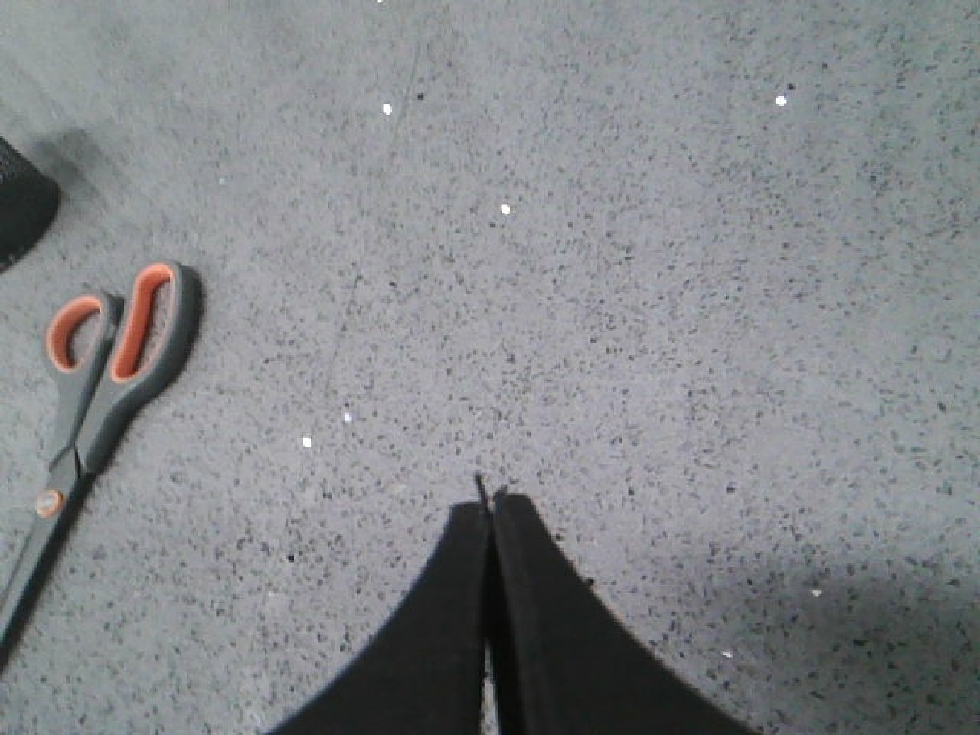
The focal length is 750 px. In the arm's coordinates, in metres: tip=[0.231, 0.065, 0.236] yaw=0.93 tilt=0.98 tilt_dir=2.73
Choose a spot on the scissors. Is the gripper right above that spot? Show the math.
Scissors: pixel (103, 386)
Where the gripper would land: (640, 685)
Error right in the image ≈ -0.209 m
Error up in the image ≈ 0.131 m
Image right, in the arm's axes = (cos(yaw), sin(yaw)) = (cos(0.93), sin(0.93)) = (0.598, 0.802)
Image up, in the arm's axes = (-sin(yaw), cos(yaw)) = (-0.802, 0.598)
Move = error right × image right + error up × image up = -0.209 × (0.598, 0.802) + 0.131 × (-0.802, 0.598) = (-0.230, -0.089) m
New position = tip + move = (0.231, 0.065) + (-0.230, -0.089) = (0.001, -0.024) m
Distance to move = √((-0.230)² + (-0.089)²) = 0.247 m
Lined up (within 0.02 m)? 0.247 ≥ 0.02, so no
